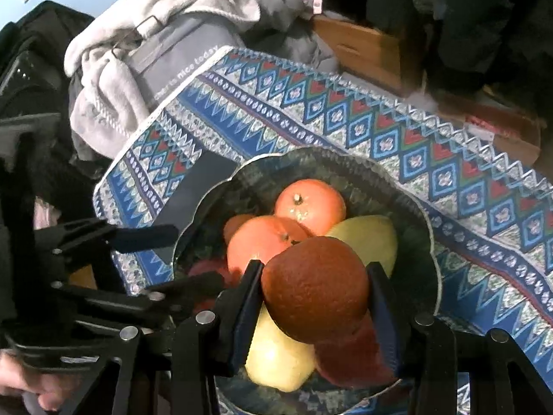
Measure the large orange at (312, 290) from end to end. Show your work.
Actual size ≈ 4.1 cm
Edge pixels: (265, 302), (367, 277)
Apparent size = √((367 − 265)² + (302 − 277)²) = 105 px
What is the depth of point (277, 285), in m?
0.097
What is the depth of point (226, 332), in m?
0.071
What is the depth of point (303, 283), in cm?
9.3
